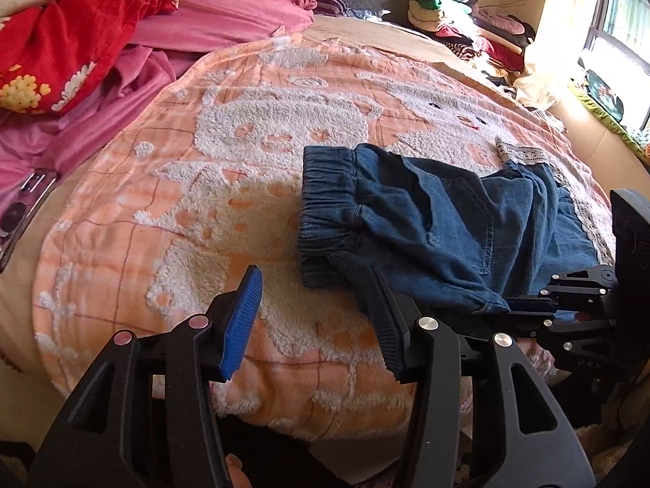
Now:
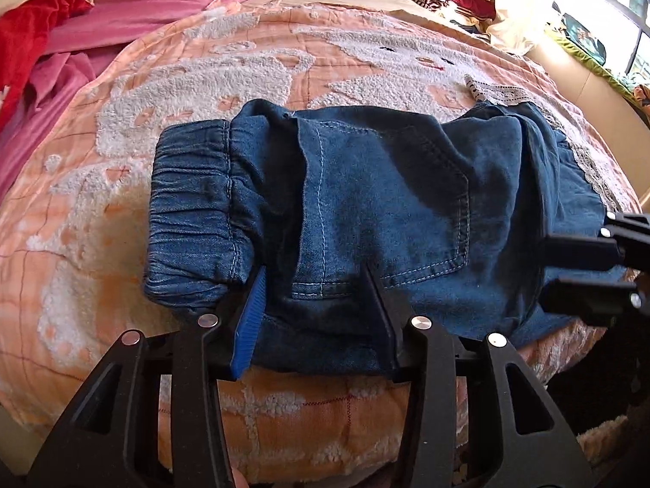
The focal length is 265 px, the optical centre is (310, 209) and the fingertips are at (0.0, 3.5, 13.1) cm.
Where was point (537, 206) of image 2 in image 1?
[532, 244]
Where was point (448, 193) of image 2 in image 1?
[481, 226]
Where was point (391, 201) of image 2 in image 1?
[448, 226]
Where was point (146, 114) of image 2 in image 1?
[246, 128]
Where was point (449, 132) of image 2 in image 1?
[485, 186]
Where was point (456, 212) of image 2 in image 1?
[484, 239]
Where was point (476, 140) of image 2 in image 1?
[502, 193]
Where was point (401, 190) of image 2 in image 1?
[454, 220]
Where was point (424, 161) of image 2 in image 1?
[468, 203]
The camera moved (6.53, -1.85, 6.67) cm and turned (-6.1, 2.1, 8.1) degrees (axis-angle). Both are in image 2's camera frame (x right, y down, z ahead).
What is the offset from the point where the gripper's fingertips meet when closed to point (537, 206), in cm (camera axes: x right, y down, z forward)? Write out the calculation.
Same point in image 1: (532, 244)
Lens distortion: too large to triangulate
Depth ≈ 13.4 cm
Right of the camera ≈ 15.8 cm
Down from the camera ≈ -0.2 cm
From the fingertips = (right, down, depth) - fingertips = (15.8, -0.2, 13.4) - (0.0, 3.5, 13.1) = (15.8, -3.7, 0.3) cm
Between the fingers? no
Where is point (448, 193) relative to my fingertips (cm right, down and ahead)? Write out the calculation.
Same point in image 1: (481, 226)
Lens distortion: too large to triangulate
Depth ≈ 14.3 cm
Right of the camera ≈ 8.3 cm
Down from the camera ≈ -1.0 cm
From the fingertips = (right, down, depth) - fingertips = (8.3, -1.0, 14.3) - (0.0, 3.5, 13.1) = (8.3, -4.5, 1.2) cm
Between the fingers? no
